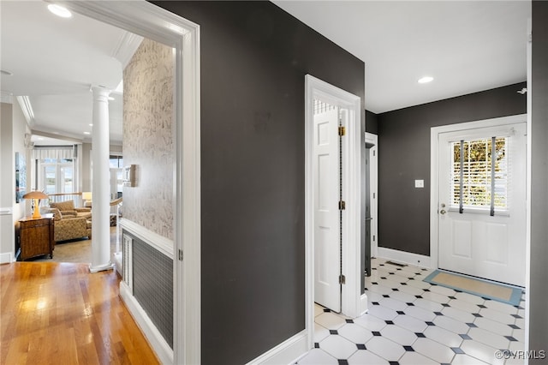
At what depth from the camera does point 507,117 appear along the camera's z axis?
3.36m

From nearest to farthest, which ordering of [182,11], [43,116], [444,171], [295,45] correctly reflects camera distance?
[182,11]
[295,45]
[444,171]
[43,116]

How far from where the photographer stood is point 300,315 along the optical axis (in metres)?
2.06

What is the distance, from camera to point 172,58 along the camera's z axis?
185 cm

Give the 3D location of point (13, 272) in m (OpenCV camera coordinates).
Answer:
(-3.86, 1.34, 3.81)

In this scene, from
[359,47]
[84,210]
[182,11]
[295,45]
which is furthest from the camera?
[84,210]

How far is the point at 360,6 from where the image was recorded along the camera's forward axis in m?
1.86

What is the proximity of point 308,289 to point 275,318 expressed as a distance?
37 cm

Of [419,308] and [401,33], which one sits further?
[419,308]

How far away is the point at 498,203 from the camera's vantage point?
11.3ft

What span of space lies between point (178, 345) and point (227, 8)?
201 cm

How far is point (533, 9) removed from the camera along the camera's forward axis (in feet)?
4.89

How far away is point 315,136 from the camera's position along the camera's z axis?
9.54 ft

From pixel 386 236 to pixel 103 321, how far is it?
4216 millimetres

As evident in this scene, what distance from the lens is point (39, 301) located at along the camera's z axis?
291cm

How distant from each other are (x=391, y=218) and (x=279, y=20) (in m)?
3.77

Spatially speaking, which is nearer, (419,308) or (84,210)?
(419,308)

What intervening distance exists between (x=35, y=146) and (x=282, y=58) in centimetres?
1108

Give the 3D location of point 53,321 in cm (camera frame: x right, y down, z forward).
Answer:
(-213, 134, 248)

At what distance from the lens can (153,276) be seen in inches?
82.8

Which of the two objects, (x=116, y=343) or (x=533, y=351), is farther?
(x=116, y=343)

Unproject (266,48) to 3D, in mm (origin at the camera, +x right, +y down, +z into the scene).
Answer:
(-51, -940, 1803)

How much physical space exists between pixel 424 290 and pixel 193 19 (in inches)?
147
